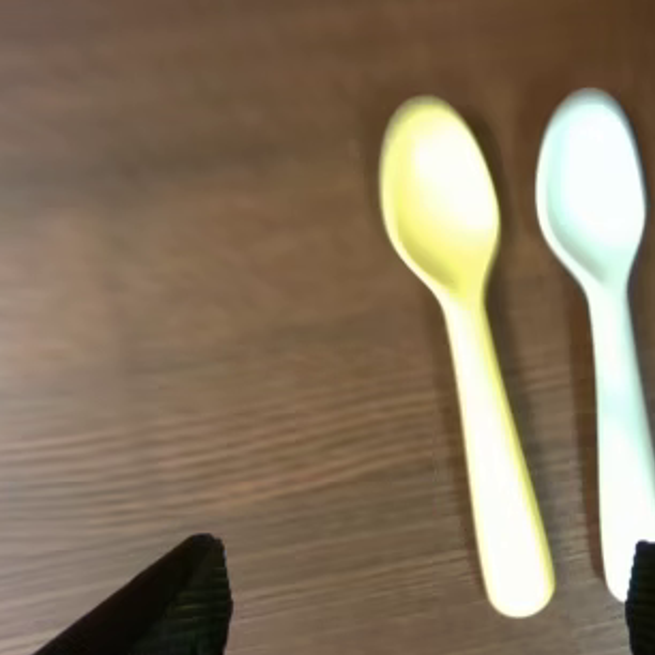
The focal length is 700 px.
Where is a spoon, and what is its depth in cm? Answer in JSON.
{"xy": [439, 204], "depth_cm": 20.4}
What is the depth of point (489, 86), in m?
0.213
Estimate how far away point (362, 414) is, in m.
0.217
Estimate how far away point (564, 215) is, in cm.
21.0
